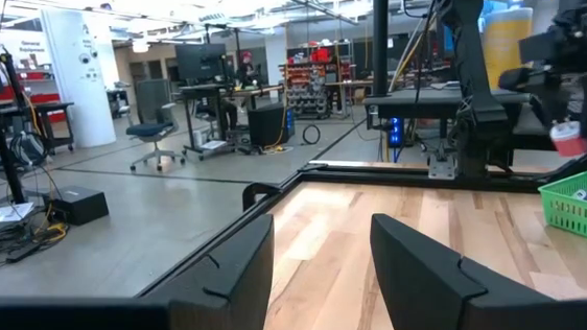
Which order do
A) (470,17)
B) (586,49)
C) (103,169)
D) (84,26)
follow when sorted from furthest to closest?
(84,26) > (103,169) > (470,17) > (586,49)

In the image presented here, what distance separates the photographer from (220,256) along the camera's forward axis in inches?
2.92

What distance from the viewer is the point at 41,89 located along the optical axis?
5.436 meters

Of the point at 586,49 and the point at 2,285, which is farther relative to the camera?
the point at 2,285

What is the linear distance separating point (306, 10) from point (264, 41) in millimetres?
809

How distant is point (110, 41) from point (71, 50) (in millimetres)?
579

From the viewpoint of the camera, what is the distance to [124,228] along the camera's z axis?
2.685 m

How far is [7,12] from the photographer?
196.79 inches

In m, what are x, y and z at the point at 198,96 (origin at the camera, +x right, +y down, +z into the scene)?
(-1.101, -0.796, 3.944)

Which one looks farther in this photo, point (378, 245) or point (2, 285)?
point (2, 285)

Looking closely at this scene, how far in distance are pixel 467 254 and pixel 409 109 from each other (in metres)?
0.644

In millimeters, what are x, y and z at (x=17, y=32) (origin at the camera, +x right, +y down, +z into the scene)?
(-4257, -2035, 5179)

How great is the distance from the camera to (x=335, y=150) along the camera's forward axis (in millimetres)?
4446

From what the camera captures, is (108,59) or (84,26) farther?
(108,59)

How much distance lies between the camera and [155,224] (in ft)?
8.891

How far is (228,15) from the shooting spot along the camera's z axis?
5333mm

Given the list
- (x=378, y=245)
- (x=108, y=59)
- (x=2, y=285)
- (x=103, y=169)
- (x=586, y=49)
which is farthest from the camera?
(x=108, y=59)

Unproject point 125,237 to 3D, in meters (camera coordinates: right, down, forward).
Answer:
(-1.255, 0.544, 2.519)

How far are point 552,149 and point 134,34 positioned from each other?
590.3 cm

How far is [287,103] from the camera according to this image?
17.435ft

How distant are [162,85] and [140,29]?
2289 mm

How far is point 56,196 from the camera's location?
2989 millimetres

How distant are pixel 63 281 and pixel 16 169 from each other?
1535 mm
